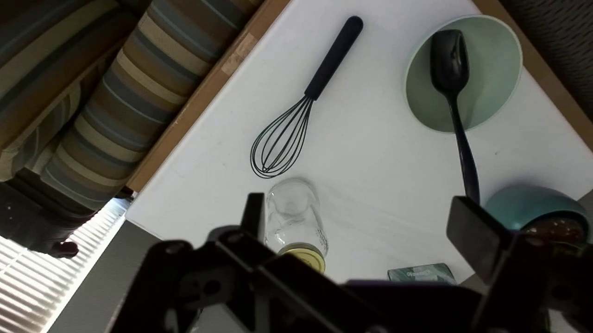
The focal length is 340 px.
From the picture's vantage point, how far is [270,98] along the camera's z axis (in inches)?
20.29

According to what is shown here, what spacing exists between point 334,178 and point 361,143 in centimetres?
7.7

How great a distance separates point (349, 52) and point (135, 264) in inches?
36.22

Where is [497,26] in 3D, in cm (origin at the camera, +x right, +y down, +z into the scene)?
(24.7, -17.4, 41.8)

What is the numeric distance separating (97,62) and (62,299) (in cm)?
67.3

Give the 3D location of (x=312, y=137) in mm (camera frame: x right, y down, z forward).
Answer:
(25, -49, 546)

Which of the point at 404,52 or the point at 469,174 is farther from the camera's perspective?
the point at 404,52

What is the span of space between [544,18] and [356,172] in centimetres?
38.0

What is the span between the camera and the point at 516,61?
436mm

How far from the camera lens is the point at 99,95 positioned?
1.839 ft

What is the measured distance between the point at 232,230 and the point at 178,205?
511 mm

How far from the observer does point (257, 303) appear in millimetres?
96

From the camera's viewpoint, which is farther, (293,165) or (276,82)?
(293,165)

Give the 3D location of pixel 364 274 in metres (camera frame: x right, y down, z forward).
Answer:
(0.135, 0.214, 0.682)

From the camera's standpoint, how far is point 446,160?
57.2 cm

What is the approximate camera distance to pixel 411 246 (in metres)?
0.65

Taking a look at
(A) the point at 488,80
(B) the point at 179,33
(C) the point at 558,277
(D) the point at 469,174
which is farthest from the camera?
(B) the point at 179,33

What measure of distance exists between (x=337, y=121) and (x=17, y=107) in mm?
462

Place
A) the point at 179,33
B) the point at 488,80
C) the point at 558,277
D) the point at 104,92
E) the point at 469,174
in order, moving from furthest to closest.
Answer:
the point at 104,92 → the point at 179,33 → the point at 488,80 → the point at 469,174 → the point at 558,277

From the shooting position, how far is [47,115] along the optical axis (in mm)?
519

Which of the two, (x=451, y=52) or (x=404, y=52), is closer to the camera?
(x=451, y=52)

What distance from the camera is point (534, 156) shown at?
1.909ft

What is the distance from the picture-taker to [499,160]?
1.910 ft
